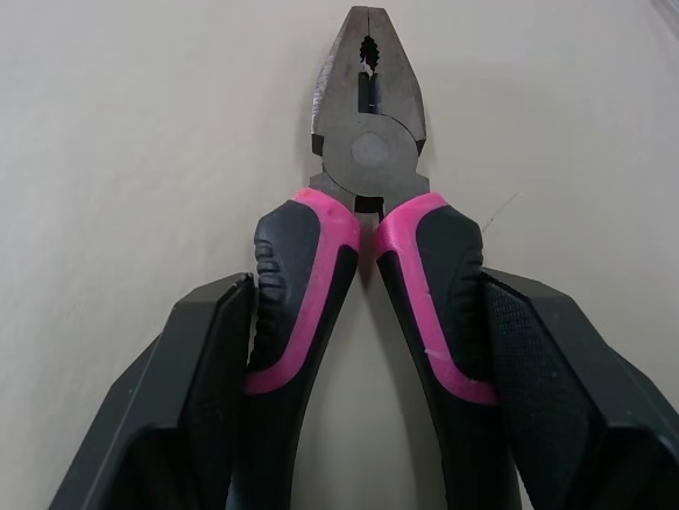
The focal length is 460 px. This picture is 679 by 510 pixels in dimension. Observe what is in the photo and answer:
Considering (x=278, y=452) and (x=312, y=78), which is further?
(x=312, y=78)

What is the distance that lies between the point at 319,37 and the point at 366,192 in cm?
4.8

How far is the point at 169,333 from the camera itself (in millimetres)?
70

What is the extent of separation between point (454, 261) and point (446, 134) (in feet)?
0.119

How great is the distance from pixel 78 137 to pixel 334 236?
0.072 meters

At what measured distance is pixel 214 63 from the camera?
119 millimetres

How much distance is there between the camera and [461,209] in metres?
0.103

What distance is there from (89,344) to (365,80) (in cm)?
8.8

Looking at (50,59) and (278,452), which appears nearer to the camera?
(278,452)

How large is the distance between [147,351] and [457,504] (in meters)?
0.060

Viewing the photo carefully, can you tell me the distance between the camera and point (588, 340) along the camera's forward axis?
0.217 ft

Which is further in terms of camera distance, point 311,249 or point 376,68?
point 376,68

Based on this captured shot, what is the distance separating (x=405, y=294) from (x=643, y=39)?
10.7cm

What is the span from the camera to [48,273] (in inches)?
3.88

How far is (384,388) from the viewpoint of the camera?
0.301 ft

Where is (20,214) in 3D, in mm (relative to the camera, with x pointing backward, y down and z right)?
(-104, -9, -75)

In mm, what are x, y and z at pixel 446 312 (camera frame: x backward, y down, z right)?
(-87, 11, 20)

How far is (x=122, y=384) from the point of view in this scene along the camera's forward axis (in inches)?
2.53

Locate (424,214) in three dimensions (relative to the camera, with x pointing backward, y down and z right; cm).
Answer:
(-9.5, -0.8, 1.7)

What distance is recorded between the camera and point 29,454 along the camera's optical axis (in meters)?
0.085

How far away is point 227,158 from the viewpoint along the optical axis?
0.358 feet
